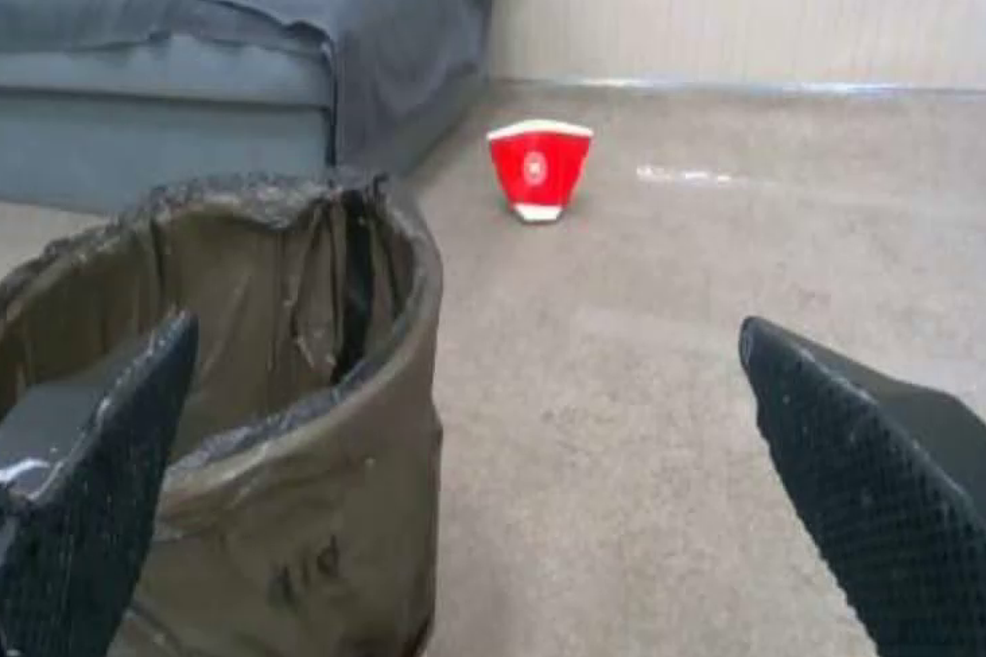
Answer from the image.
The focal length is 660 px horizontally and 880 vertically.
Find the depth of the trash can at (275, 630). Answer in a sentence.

From where the picture was taken, the trash can at (275, 630) is about 29.3 centimeters away.

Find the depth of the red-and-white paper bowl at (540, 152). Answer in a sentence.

From where the picture was taken, the red-and-white paper bowl at (540, 152) is about 97.6 centimeters away.

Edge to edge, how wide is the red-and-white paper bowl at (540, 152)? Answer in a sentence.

To fit around the red-and-white paper bowl at (540, 152), the fingers should spread 12.5 centimeters.

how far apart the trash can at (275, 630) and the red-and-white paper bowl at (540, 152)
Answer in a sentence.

The straight-line distance between the trash can at (275, 630) and the red-and-white paper bowl at (540, 152) is 79.5 centimeters.

